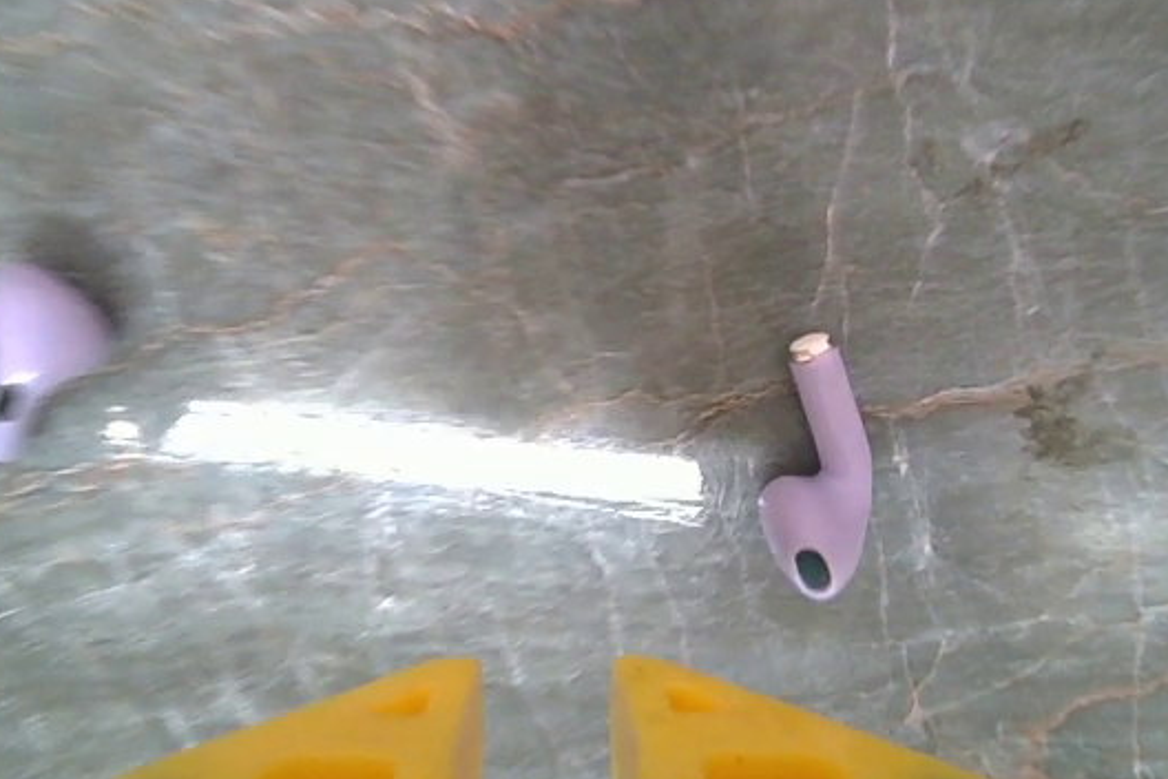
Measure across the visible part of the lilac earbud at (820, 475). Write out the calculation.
Real span ≈ 2.8 cm
Endpoints: (797, 587), (844, 366)
Span in pixels = √((844 − 797)² + (587 − 366)²) = 226 px
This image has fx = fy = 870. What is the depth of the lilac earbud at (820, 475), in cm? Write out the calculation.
Distance = focal length × real span / span in pixels = 870 × 2.8 / 226 = 10.8 cm
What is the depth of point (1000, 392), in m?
0.110
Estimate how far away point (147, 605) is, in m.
0.138
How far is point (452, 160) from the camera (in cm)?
10.6
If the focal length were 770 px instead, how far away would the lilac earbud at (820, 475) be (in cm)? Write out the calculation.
Distance = focal length × real span / span in pixels = 770 × 2.8 / 226 = 9.5 cm
